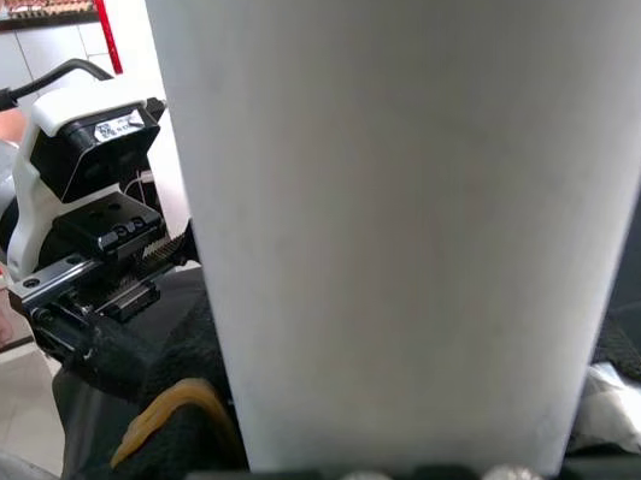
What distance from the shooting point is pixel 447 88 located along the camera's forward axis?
0.155 feet

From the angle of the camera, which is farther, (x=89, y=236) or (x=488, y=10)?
(x=89, y=236)

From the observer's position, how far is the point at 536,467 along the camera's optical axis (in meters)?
0.073

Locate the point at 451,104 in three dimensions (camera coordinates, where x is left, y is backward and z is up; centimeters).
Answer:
(-1.3, -4.8, 1.4)

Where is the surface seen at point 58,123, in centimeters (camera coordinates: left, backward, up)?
(9.3, -17.4, 4.2)

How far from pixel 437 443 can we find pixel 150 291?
0.165 metres

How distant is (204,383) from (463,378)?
3.8 cm

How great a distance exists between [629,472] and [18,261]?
0.723 feet

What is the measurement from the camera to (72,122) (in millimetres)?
177

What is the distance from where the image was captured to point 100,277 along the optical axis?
7.64 inches

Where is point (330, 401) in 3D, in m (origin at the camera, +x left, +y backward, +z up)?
(-0.001, -0.068, -0.022)

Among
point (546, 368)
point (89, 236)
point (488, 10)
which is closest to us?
point (488, 10)

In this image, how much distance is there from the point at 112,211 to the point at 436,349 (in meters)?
0.178

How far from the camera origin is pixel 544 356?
0.063 m

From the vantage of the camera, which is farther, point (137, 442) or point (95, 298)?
point (95, 298)

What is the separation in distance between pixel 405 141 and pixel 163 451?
56mm

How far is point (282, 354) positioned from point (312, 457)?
0.019 m

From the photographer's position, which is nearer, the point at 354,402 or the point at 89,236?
the point at 354,402

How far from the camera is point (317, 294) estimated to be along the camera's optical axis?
5.9 centimetres

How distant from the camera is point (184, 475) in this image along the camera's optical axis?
0.229 ft

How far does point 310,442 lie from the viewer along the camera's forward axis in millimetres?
73

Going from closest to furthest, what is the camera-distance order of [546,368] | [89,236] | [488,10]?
[488,10] < [546,368] < [89,236]

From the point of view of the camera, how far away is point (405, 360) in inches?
2.43
